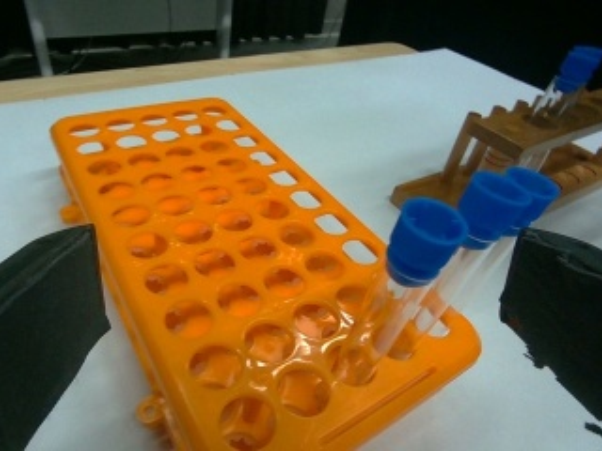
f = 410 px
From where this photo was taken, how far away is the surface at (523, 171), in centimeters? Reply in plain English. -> The surface at (523, 171) appears at a camera distance of 13.9 centimeters.
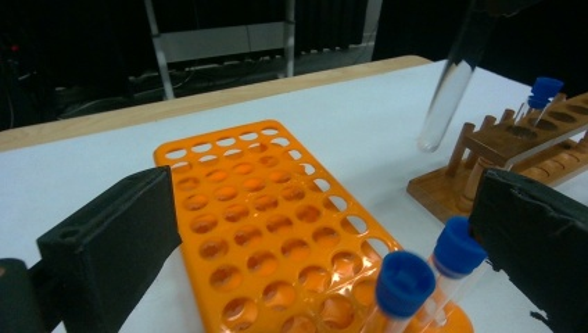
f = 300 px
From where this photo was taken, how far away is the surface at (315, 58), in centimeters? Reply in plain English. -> The surface at (315, 58) appears at a camera distance of 243.5 centimeters.
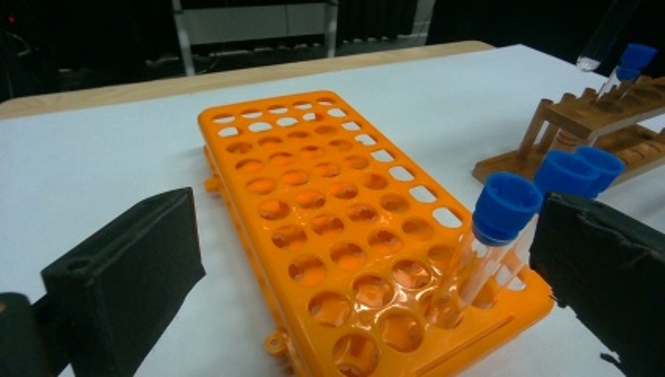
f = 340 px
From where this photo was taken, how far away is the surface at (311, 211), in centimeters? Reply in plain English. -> The surface at (311, 211) appears at a camera distance of 19.3 centimeters.
